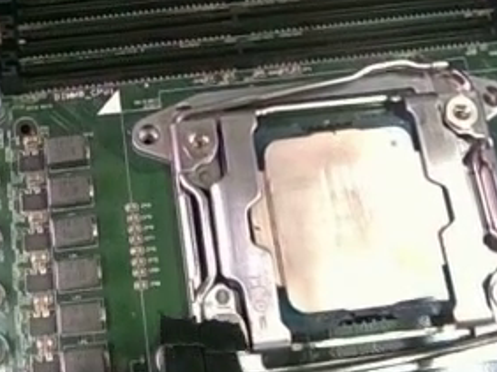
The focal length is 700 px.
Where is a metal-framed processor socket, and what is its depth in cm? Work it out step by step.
Position in the image: (355, 208)
Edges: (325, 79), (377, 369)
Apparent size = √((377 − 325)² + (369 − 79)²) = 295 px
Physical size ≈ 7.4 cm
Depth = focal length × physical size / apparent size = 700 × 7.4 / 295 = 17.6 cm
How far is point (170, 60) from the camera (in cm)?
19.3
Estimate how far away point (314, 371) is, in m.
0.17
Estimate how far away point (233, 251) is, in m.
0.17
